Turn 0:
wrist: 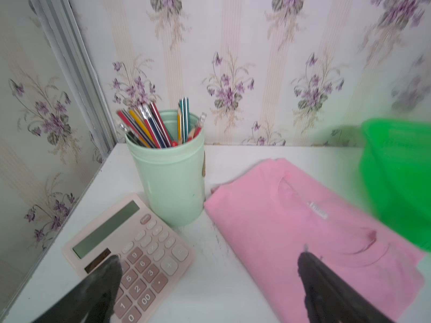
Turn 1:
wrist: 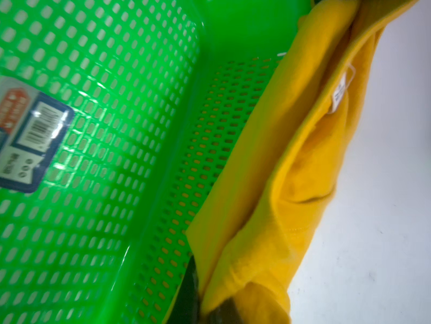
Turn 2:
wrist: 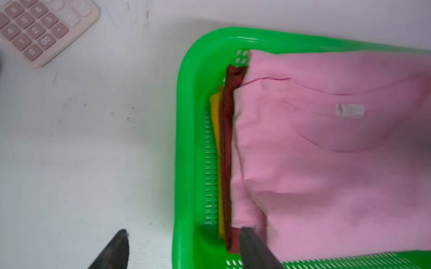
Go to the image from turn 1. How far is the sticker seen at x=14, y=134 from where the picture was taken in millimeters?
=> 100 mm
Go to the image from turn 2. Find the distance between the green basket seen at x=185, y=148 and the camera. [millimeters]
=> 171 mm
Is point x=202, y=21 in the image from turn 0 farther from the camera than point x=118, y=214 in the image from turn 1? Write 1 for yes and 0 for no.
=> 1
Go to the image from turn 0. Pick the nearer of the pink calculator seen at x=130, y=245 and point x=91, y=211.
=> the pink calculator seen at x=130, y=245
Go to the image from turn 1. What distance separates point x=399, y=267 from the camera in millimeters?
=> 212 mm
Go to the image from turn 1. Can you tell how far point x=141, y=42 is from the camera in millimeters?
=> 148 mm
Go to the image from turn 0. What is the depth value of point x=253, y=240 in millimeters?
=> 287 mm
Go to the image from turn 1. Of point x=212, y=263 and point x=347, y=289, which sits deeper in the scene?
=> point x=347, y=289
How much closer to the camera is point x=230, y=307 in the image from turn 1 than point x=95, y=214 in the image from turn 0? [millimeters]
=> 256 mm
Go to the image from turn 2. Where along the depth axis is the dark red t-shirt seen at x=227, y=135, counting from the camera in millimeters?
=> 232 mm
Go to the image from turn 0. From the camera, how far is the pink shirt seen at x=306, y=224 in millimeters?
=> 312 mm
